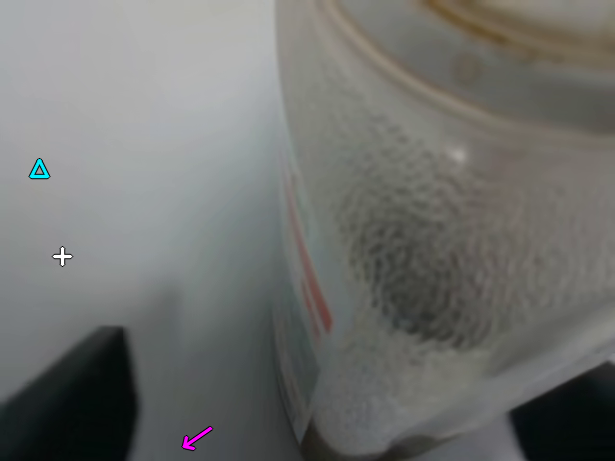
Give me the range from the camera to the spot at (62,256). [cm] 17.6
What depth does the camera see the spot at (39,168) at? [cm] 19.0
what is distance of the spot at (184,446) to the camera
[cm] 15.2
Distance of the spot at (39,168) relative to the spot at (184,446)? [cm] 10.1
